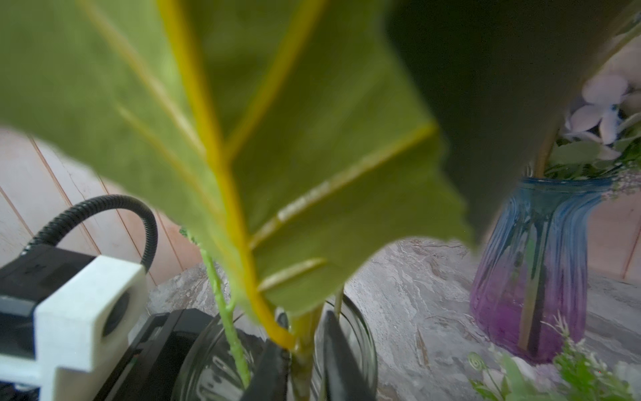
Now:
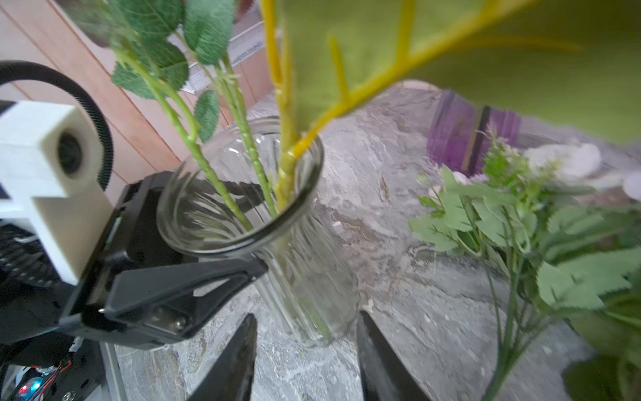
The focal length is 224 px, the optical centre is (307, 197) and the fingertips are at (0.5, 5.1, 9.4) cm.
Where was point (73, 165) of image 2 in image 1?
[114, 324]
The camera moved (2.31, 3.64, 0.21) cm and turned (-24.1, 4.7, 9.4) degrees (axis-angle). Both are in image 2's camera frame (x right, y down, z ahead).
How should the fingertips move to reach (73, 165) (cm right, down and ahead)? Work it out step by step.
Same point in image 1: (114, 324)
Lens distortion: small, but non-square pixels can throw off triangulation
Depth ≈ 10.2 cm
Right of the camera = (x - centre x) * depth / focal length = (73 - 307) * 10.2 / 224 = -10.7 cm
Down from the camera = (y - centre y) * depth / focal length = (165 - 197) * 10.2 / 224 = -1.5 cm
From the fingertips = (right, down, depth) - fingertips = (-10.7, -1.5, 10.2) - (0.5, 5.1, 9.4) = (-11.2, -6.6, 0.8) cm
Between the fingers? no
